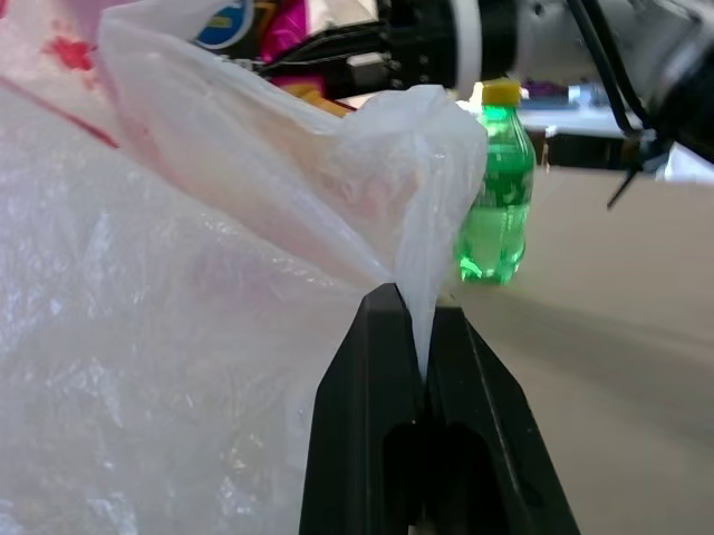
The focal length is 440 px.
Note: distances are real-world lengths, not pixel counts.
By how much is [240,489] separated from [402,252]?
2.22 inches

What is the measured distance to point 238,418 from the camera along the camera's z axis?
0.10 m

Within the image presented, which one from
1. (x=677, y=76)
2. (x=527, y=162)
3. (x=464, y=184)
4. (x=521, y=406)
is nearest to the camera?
(x=521, y=406)

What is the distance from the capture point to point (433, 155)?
3.86 inches

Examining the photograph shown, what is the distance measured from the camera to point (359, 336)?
0.07m

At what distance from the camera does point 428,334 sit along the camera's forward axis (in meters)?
0.07

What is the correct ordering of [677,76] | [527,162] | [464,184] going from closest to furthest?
[464,184], [677,76], [527,162]

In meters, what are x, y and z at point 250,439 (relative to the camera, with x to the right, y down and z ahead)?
(-0.023, 0.036, 0.093)

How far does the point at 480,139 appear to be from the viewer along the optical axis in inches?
3.97

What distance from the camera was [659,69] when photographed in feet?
0.71

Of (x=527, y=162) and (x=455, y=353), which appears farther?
(x=527, y=162)

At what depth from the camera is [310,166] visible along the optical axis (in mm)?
120

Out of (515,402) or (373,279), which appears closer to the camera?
(515,402)

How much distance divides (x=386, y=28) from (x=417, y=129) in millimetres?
146

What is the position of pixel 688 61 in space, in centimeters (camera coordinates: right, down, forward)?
(15.9, -10.0, 20.9)

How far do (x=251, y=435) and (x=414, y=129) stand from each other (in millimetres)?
80

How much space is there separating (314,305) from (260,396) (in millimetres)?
25

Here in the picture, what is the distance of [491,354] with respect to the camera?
0.07 m

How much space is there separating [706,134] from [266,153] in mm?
218

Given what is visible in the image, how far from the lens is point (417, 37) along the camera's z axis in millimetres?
222

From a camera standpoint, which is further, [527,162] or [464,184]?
[527,162]

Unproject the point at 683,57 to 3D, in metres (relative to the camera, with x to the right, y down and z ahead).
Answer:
(0.158, -0.103, 0.210)

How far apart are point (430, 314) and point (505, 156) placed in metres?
0.28
